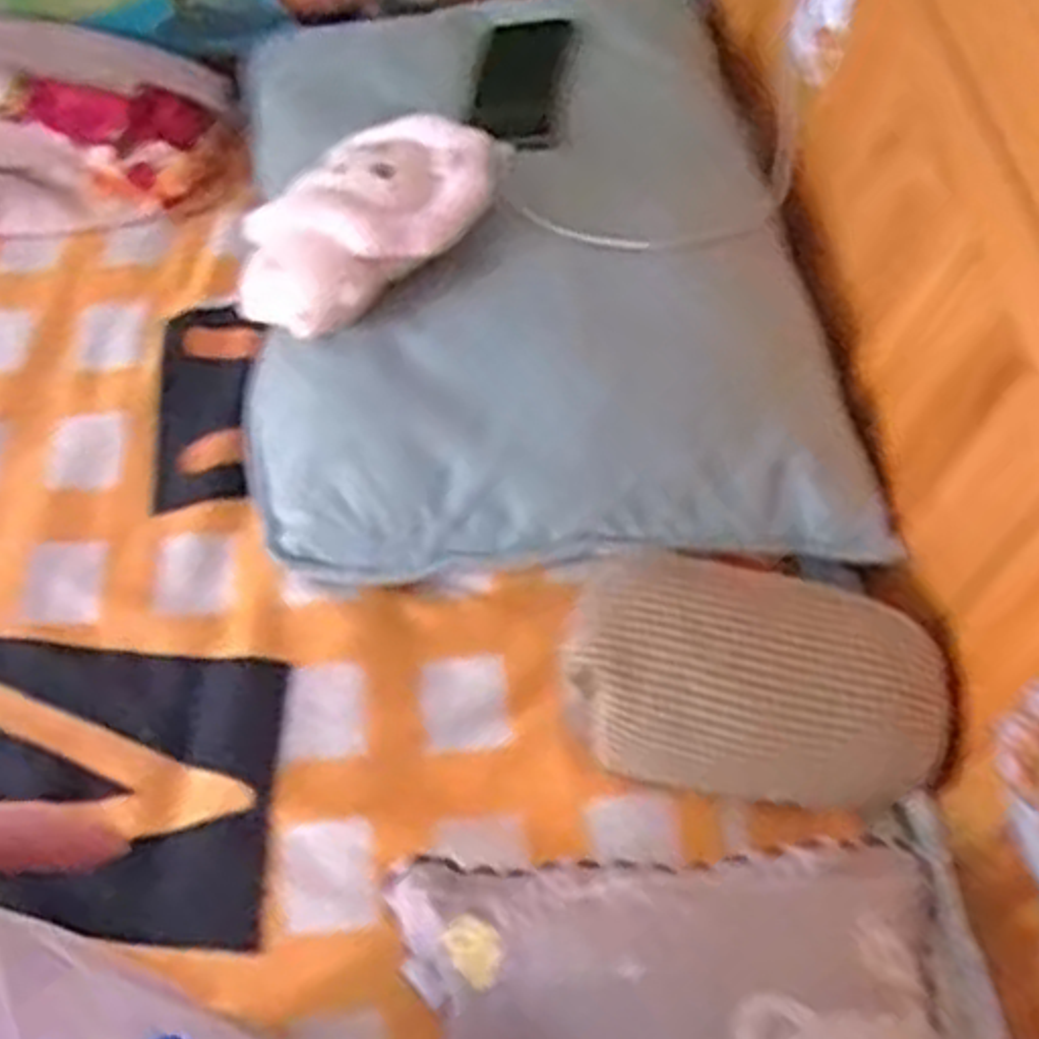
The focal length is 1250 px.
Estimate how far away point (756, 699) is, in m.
0.725
